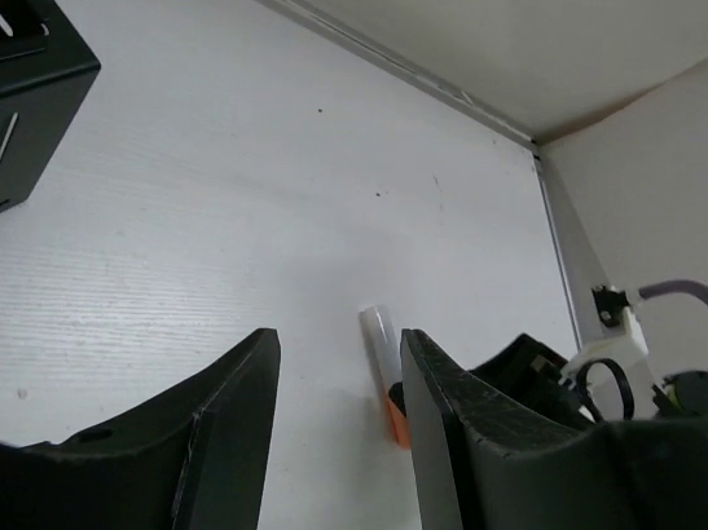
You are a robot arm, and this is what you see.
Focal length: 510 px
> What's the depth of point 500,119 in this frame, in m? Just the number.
0.748
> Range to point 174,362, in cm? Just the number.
30.4
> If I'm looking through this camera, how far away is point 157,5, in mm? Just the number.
378
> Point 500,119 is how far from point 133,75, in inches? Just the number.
21.6
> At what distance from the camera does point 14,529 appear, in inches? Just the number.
1.6
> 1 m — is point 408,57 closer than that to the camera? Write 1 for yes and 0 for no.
1
